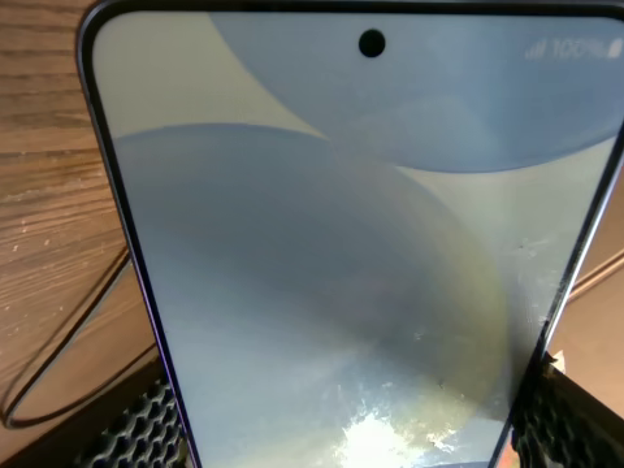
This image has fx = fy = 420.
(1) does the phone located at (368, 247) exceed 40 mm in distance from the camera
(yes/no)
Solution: yes
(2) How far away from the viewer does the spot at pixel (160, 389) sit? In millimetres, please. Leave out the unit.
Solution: 86
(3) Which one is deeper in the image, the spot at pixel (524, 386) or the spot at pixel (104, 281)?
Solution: spot at pixel (104, 281)
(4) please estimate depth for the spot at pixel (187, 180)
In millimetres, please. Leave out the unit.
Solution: 65
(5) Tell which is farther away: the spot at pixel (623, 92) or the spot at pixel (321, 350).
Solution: spot at pixel (321, 350)
